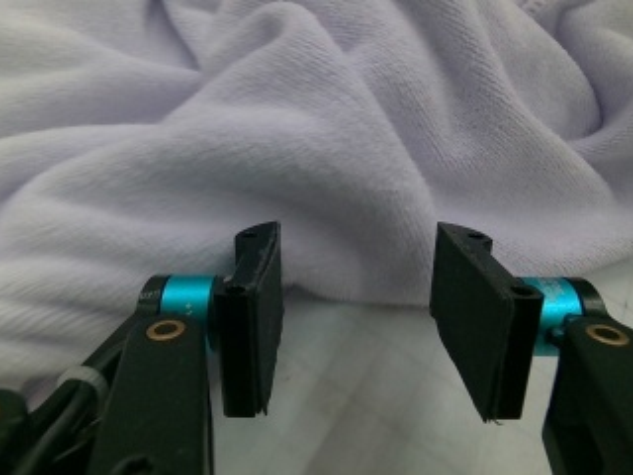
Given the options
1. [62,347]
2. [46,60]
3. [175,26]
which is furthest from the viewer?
[175,26]

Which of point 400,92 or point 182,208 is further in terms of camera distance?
point 400,92

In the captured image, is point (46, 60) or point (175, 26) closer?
point (46, 60)

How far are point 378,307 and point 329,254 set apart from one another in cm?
2.6

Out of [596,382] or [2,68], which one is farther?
[2,68]

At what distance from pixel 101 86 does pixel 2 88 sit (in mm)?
35

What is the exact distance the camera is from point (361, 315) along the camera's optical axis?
0.423ft

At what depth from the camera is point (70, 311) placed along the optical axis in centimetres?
9.4

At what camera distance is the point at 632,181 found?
154mm

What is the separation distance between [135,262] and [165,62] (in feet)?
0.353

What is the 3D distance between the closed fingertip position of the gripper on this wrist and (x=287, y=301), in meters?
0.027

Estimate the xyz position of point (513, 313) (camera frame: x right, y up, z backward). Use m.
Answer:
(0.032, -0.012, -0.070)

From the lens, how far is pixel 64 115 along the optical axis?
149 millimetres

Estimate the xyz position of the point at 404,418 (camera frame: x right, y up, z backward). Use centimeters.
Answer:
(2.4, -5.0, -11.8)

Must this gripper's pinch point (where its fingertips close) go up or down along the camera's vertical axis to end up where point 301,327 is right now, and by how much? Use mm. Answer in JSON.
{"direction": "down", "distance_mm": 19}

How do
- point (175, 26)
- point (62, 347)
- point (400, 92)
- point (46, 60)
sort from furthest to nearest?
point (175, 26), point (46, 60), point (400, 92), point (62, 347)

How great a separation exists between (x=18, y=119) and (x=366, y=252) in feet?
0.425

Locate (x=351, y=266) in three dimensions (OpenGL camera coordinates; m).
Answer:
(0.009, -0.008, -0.115)

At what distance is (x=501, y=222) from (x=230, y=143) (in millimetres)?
94

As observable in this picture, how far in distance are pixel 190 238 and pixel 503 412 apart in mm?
73

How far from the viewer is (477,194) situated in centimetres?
14.4

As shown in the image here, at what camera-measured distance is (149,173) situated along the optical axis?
3.81 inches

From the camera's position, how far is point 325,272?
11.4 cm

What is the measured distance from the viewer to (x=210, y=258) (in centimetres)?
10.0

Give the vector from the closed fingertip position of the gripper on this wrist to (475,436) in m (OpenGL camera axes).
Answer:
(0.034, -0.047, -0.004)

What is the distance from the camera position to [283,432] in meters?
0.113

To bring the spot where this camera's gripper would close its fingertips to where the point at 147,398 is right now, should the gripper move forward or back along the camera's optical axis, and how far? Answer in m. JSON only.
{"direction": "back", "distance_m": 0.056}
